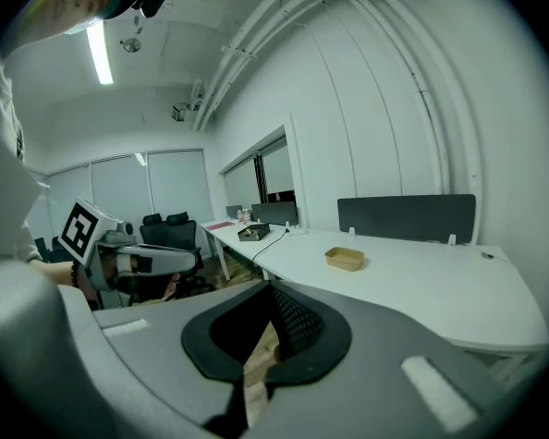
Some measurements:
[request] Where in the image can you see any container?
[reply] (344,256)
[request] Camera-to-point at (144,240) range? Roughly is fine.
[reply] About 6 ft
